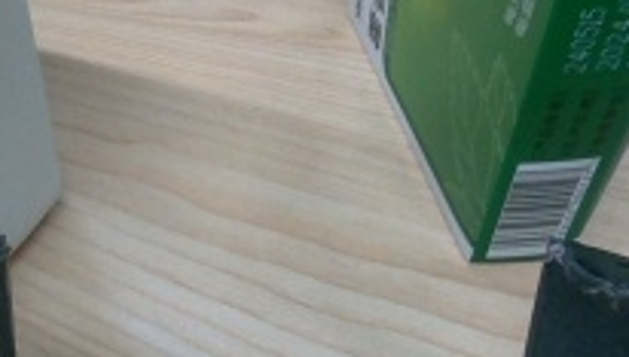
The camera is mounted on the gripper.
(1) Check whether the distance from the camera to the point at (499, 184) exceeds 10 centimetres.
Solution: Yes
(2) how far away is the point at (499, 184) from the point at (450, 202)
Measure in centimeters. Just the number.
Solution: 2.6
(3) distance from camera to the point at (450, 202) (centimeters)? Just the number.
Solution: 18.7
